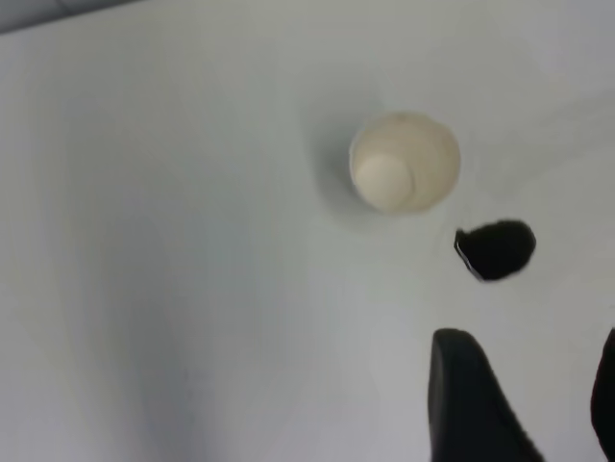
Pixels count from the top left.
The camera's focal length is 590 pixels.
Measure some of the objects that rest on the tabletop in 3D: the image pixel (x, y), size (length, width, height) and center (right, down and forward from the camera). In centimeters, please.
1. white cup: [401, 163]; [9.9, 9.4, 3.1]; [9.2, -6.6, 56.5] cm

